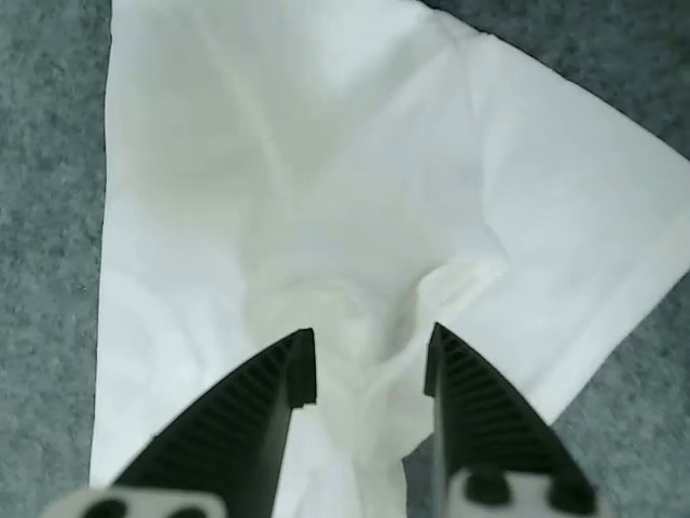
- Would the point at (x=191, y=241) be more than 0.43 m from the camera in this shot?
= No
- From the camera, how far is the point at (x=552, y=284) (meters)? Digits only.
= 0.171
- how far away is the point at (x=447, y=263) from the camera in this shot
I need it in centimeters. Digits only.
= 17.1
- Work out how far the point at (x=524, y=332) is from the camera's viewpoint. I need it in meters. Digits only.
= 0.179
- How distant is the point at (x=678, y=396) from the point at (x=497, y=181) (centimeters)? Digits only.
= 10.9
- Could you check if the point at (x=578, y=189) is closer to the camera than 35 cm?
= Yes
